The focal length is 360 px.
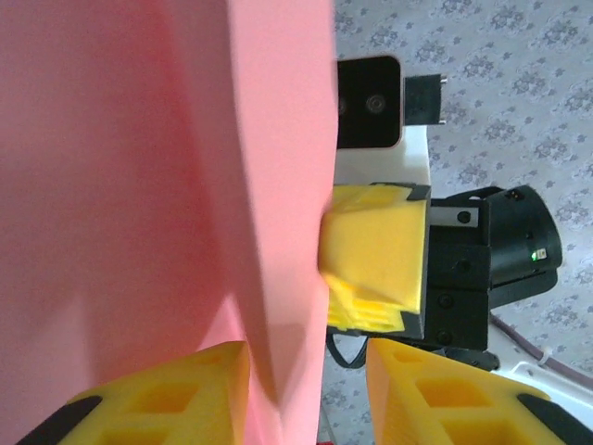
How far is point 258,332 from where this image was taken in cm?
7.7

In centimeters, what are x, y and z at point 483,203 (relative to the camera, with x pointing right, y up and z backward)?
(8.3, 0.9, -16.5)

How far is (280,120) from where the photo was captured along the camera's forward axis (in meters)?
0.067

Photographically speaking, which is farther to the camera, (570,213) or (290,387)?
(570,213)

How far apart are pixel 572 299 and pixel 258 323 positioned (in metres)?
0.633

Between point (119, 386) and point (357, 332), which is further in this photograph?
point (357, 332)

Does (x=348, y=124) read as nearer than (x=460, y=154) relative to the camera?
Yes

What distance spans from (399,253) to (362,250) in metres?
0.012

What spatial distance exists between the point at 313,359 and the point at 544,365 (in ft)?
0.924

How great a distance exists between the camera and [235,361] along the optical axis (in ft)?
0.254

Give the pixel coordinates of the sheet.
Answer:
(139, 185)

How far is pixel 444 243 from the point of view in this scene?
16.6 centimetres

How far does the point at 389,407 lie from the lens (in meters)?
0.068

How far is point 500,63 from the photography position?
56.5 centimetres

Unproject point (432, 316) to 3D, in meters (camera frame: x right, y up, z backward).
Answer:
(0.056, -0.040, -0.155)

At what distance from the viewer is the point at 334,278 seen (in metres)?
0.097

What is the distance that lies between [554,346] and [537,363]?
34.2 centimetres

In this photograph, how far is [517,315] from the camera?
569 millimetres
